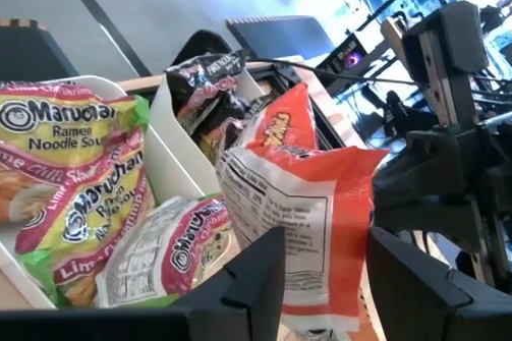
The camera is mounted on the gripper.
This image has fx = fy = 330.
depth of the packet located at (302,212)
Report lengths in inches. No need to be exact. about 4 in
